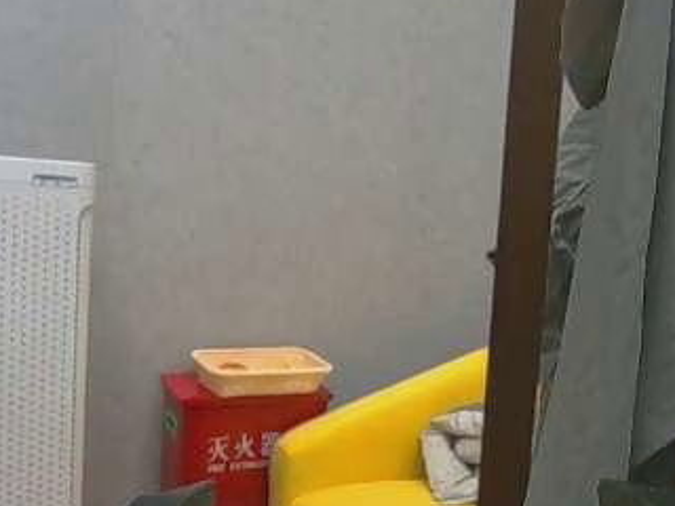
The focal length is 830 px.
[INFO] proximity winner the spot at pixel (20, 241) vs the spot at pixel (344, 315): spot at pixel (20, 241)
[INFO] the yellow chair seen at (374, 496) distance from lens (meters): 1.78
[INFO] the spot at pixel (313, 502) distance from viewpoint (meters): 1.77
[INFO] nearer the camera, the spot at pixel (247, 64) or the spot at pixel (68, 258): spot at pixel (68, 258)
[INFO] the spot at pixel (201, 51) distance from lens (meters): 1.89
[INFO] camera-to-spot at pixel (87, 95) distance (meters): 1.80
